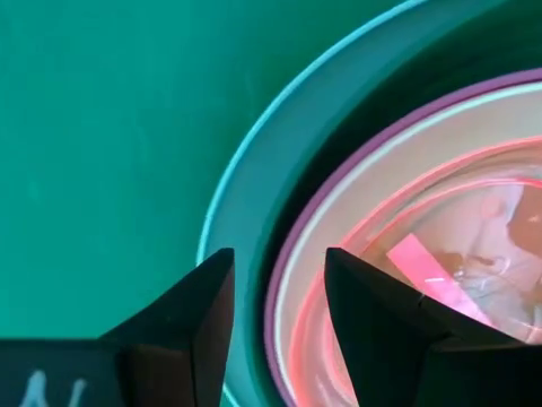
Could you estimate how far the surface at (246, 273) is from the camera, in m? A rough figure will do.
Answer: 0.17 metres
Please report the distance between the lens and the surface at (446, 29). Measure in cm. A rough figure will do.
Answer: 14 centimetres
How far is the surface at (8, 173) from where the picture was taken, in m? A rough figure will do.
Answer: 0.16 metres
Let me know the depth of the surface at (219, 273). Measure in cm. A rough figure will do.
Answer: 9 centimetres
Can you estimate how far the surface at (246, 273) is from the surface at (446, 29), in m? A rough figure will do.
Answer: 0.13 metres
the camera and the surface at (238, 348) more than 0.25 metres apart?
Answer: No
